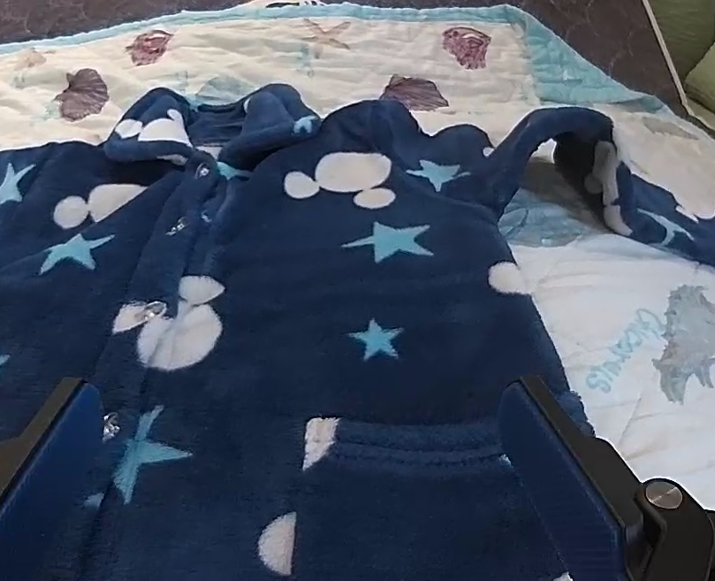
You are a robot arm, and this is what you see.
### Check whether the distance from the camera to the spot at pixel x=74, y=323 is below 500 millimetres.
yes

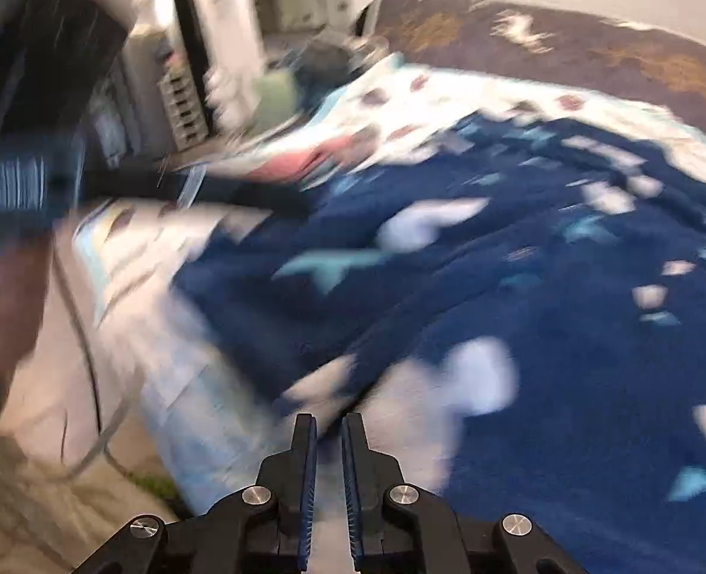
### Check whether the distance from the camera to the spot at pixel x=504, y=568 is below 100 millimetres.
yes

